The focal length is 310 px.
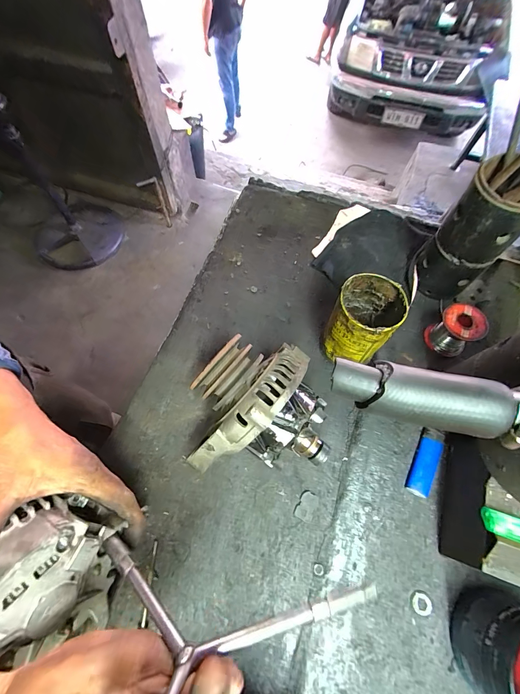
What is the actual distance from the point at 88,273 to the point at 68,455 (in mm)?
1518

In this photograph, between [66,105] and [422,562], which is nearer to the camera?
[422,562]

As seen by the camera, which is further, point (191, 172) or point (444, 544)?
point (191, 172)

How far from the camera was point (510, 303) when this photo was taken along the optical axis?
455 mm

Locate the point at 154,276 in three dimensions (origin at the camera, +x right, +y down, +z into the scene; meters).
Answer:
(-0.527, -0.351, 1.532)

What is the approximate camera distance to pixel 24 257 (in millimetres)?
1519

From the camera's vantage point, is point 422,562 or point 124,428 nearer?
point 422,562

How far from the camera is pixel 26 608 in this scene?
0.697 ft

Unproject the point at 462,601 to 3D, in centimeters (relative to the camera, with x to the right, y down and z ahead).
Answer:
(20.6, 25.9, 31.2)

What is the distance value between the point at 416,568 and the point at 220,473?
234 millimetres

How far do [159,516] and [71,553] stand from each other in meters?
0.12

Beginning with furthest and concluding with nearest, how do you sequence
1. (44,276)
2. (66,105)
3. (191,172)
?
(191,172) > (44,276) > (66,105)

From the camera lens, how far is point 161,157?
1342mm

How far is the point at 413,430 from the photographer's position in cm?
38.3

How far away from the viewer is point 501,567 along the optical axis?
0.867ft

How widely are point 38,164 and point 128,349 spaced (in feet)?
3.69

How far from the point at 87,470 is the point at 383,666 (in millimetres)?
337

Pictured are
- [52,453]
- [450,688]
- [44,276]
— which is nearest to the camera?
[52,453]

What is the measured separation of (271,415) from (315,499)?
0.15 meters

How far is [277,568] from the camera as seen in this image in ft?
1.07

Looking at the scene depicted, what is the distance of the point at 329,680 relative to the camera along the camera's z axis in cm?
29.1

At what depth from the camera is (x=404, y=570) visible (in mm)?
326

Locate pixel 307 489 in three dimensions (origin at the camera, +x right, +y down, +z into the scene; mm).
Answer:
(55, 165, 356)
